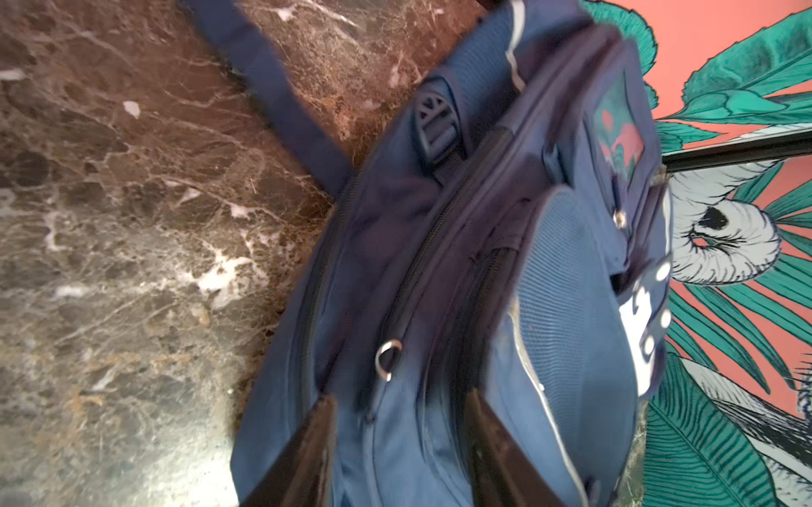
<question>I need the distance between the fingertips and the navy strap. Report lengths in centimeters. Roughly is fine.</question>
<answer>19 cm</answer>
<question>Please find the distance between the bag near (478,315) and the gripper's fingertips. Report lengths in centimeters. Roughly is fine.</question>
<answer>5 cm</answer>
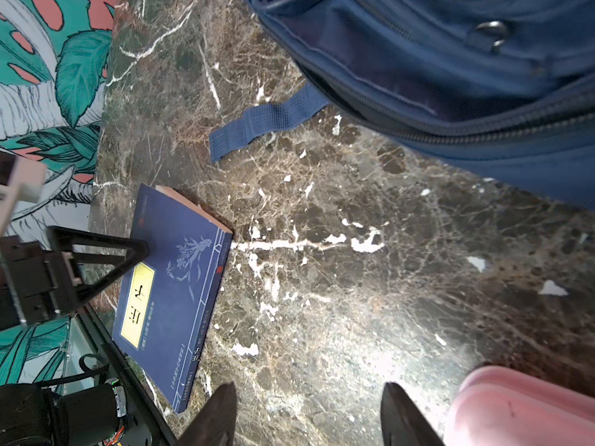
<question>I need the distance between the fingertips and the yellow label. Report lengths in centimeters. Roughly is fine.</question>
<answer>29 cm</answer>
<question>Please find the distance between the book and the gripper's fingertips. Report lengths in centimeters. Roughly is fine.</question>
<answer>24 cm</answer>
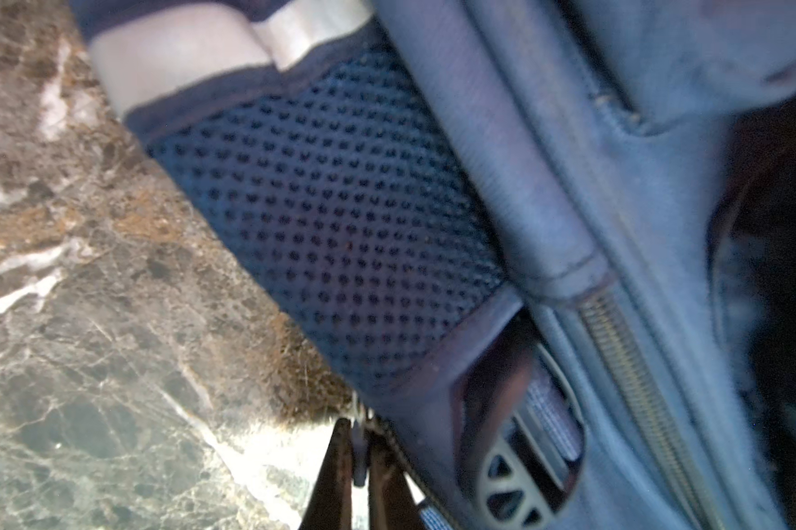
<question>I need the distance between the fingertips and the bag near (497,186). Report lengths in centimeters. Roughly is fine.</question>
<answer>8 cm</answer>
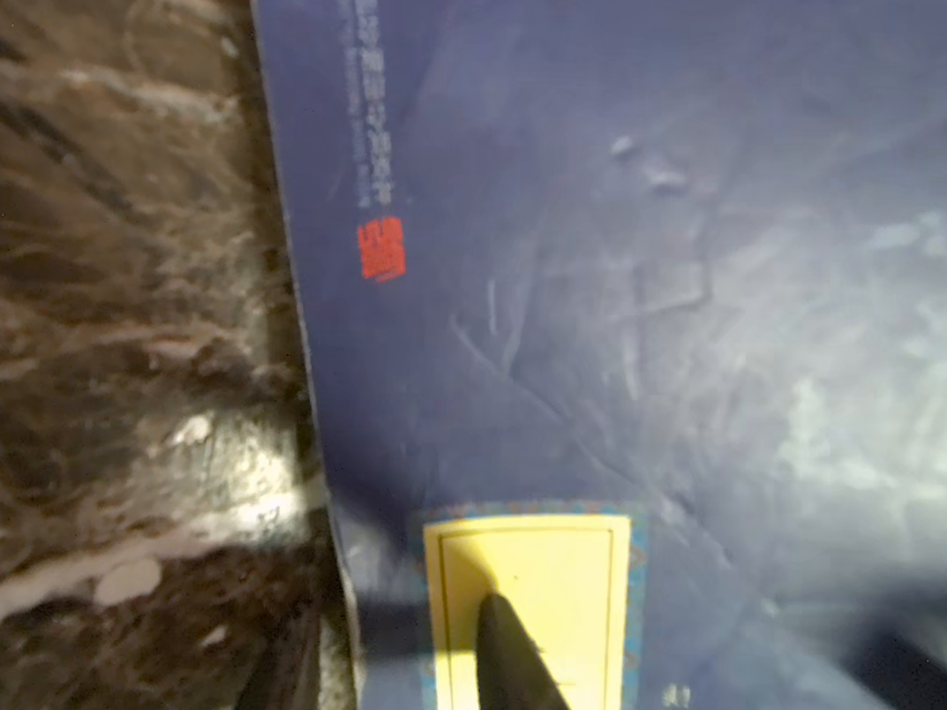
<question>I need the distance between the fingertips and the yellow label. Report lengths in centimeters. Roughly is fine.</question>
<answer>3 cm</answer>
